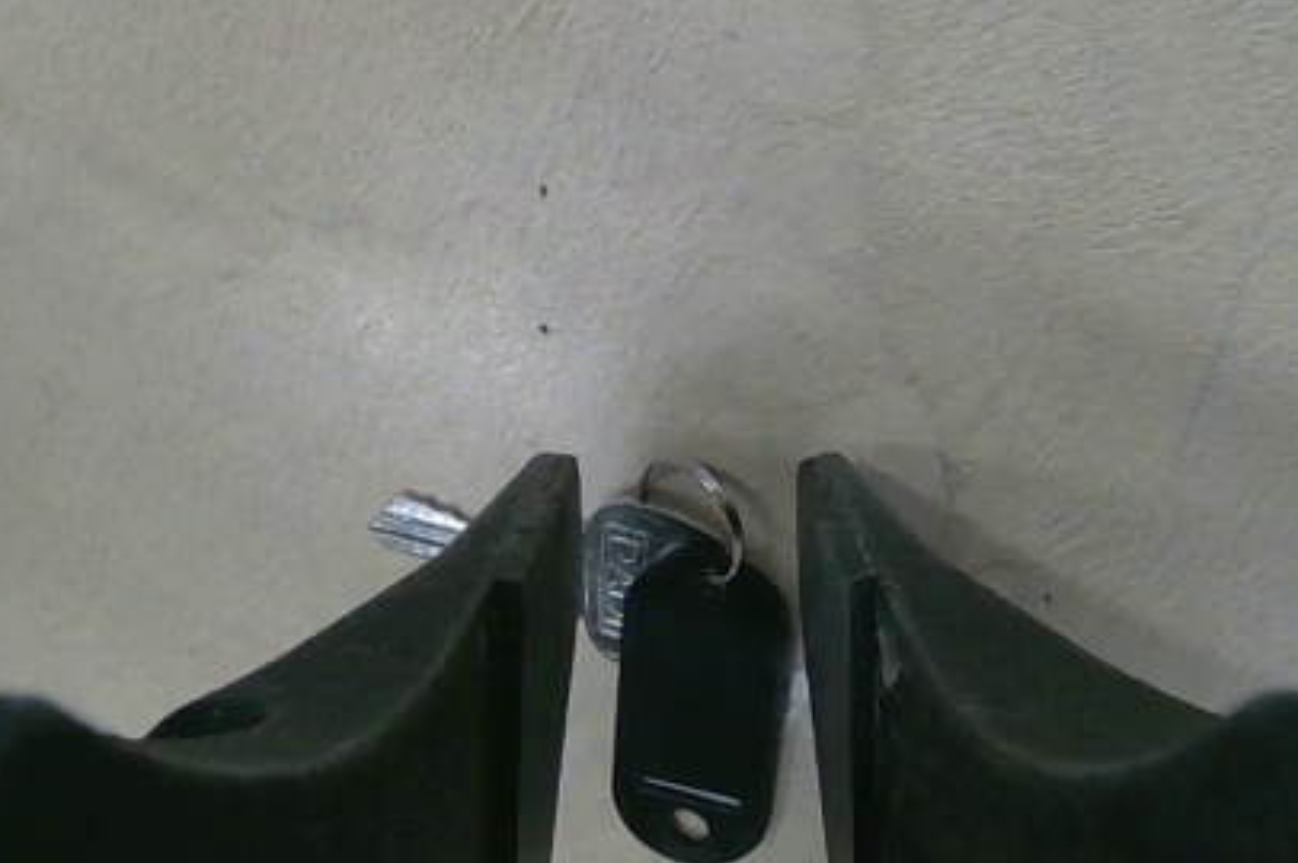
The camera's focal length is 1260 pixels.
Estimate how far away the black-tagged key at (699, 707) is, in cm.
17.0
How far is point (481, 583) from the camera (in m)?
0.10
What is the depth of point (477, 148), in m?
0.16
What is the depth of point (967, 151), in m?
0.14
